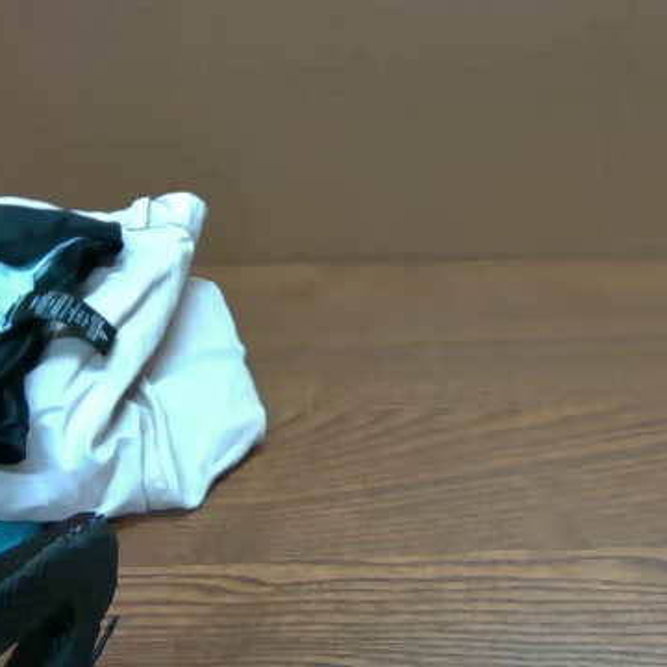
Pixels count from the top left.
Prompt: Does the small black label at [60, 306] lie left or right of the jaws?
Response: For the small black label at [60, 306], it's left.

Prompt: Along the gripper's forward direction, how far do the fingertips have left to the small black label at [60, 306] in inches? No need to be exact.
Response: I'd say 9 inches.

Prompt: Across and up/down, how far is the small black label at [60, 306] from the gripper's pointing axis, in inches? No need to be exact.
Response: Move the gripper 7 inches to the left and 2 inches down.

